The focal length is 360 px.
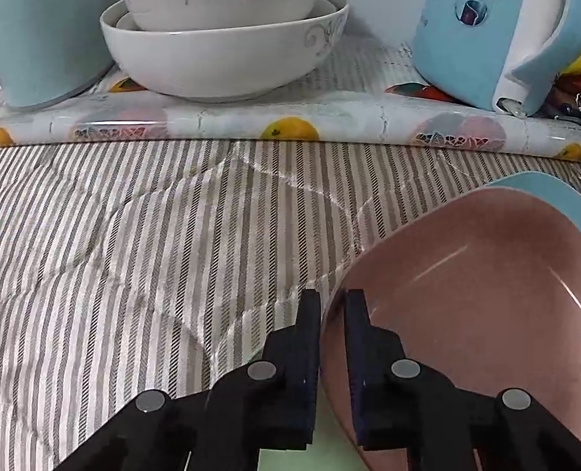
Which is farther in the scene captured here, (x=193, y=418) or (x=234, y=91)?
(x=234, y=91)

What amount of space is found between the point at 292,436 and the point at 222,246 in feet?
0.449

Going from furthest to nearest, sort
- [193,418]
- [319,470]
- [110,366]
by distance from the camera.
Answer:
1. [110,366]
2. [319,470]
3. [193,418]

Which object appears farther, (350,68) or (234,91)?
(350,68)

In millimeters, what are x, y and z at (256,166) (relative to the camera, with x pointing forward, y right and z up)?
(232, -22, 45)

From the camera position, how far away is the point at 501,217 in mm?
162

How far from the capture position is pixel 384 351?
0.092m

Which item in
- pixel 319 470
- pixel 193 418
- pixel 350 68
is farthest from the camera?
pixel 350 68

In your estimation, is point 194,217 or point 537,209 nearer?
point 537,209

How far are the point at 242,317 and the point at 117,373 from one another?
0.072 meters

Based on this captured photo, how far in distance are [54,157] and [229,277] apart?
176mm

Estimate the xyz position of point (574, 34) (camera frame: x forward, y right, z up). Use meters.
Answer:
(0.149, 0.180, 0.128)

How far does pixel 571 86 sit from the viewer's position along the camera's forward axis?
0.290m

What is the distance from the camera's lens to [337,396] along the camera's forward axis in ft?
0.409

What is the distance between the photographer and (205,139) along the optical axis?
9.54 inches

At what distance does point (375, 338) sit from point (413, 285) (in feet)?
0.246

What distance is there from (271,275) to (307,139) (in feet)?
0.328

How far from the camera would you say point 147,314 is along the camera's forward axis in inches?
6.81

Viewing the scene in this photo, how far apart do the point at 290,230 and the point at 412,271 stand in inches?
2.89

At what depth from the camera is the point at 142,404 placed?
0.237 feet

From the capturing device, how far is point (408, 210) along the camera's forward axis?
21.6 centimetres

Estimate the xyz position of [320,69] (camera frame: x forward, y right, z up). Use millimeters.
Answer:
(304, 25, 152)

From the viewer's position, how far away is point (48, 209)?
0.669ft
